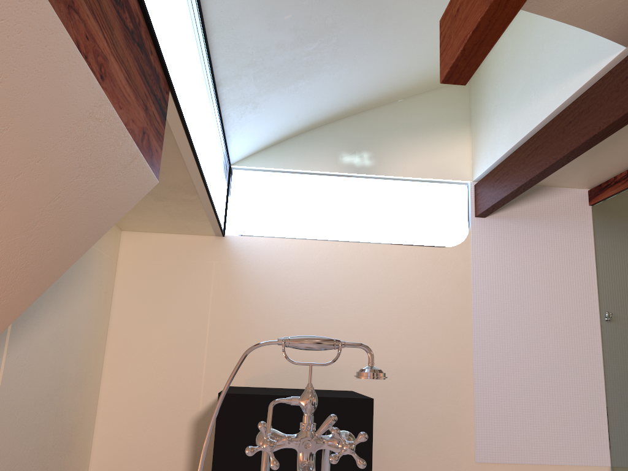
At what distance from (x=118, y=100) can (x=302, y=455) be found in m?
0.98

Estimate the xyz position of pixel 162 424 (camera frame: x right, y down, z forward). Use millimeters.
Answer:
(-1123, 1235, 4022)

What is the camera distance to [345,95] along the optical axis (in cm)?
426

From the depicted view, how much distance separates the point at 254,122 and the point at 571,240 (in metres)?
2.81

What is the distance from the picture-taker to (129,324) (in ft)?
13.6

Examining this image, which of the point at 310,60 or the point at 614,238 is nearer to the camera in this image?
the point at 310,60

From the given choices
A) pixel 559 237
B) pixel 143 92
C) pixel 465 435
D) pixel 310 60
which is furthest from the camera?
pixel 559 237

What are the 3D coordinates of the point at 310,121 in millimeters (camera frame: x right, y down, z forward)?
(-33, -1111, 4457)

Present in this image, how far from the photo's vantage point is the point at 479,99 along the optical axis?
4.64 m

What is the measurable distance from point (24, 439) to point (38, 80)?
2380mm

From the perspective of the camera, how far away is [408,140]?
4.69 meters

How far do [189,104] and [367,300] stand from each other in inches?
88.4

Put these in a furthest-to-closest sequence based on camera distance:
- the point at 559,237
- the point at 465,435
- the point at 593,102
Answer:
the point at 559,237 → the point at 465,435 → the point at 593,102

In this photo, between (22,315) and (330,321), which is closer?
(22,315)

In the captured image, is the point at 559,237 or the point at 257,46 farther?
the point at 559,237

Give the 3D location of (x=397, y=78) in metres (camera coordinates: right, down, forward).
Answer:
(0.66, -1.42, 4.34)

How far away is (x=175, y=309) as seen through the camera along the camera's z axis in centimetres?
419

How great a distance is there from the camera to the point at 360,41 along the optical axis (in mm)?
3550

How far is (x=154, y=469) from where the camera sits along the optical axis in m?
3.97

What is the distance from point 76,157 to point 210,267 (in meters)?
2.94

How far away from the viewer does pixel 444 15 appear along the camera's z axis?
2.14 metres

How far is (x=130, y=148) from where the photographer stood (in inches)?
61.5

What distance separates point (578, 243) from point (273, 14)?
3.21 meters
